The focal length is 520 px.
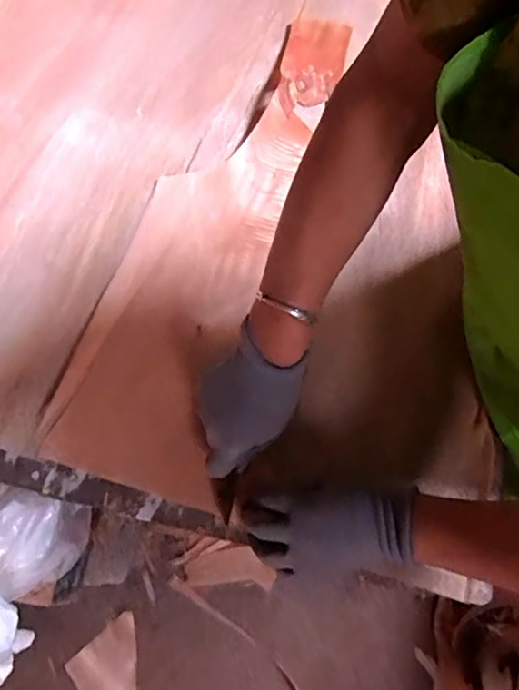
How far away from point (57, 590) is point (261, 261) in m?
0.438

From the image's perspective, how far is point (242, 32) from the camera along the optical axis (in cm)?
75.2

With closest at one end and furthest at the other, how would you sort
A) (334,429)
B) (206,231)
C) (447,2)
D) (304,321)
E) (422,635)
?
(447,2)
(304,321)
(334,429)
(206,231)
(422,635)

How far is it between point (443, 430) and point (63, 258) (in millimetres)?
467

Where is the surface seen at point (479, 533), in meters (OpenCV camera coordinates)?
(0.166, 0.142, 0.389)

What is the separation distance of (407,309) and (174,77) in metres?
0.465

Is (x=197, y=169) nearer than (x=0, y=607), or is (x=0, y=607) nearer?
(x=0, y=607)

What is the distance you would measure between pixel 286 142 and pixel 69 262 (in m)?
0.306

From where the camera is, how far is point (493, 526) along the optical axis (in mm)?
388

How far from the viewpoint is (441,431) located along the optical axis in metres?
0.504

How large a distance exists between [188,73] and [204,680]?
115.9 cm

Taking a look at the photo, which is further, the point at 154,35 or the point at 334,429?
the point at 154,35

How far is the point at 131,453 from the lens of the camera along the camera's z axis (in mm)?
541

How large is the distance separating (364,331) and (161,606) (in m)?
0.950

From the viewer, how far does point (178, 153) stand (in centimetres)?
65.9

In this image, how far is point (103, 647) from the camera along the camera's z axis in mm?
1153

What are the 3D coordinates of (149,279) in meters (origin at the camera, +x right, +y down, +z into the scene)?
(-0.124, -0.075, 0.588)

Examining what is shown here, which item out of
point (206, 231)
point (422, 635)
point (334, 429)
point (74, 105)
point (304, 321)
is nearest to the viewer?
point (304, 321)

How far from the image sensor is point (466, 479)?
1.632ft

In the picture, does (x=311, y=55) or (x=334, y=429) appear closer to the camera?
(x=334, y=429)

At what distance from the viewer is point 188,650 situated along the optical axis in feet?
3.760

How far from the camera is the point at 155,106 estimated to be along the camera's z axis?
2.268 feet

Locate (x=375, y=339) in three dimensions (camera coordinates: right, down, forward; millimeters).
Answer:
(123, -6, 542)
